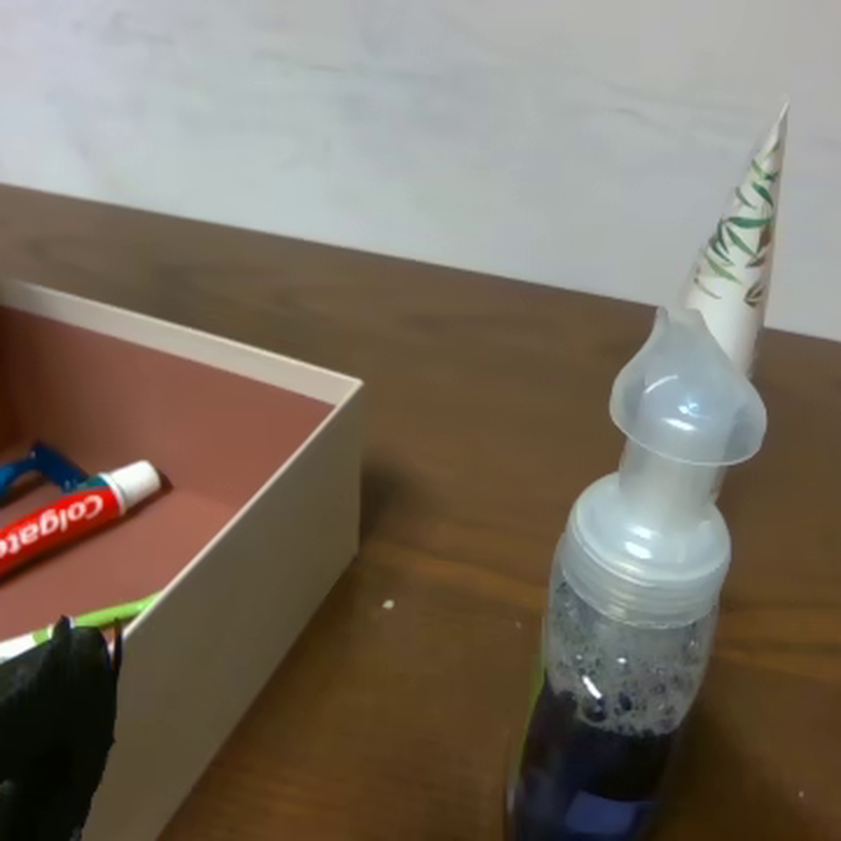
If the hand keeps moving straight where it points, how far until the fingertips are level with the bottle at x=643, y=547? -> 7.1 cm
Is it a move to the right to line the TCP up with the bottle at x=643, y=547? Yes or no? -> yes
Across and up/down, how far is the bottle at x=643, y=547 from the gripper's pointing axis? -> right by 3.5 cm and down by 2.6 cm
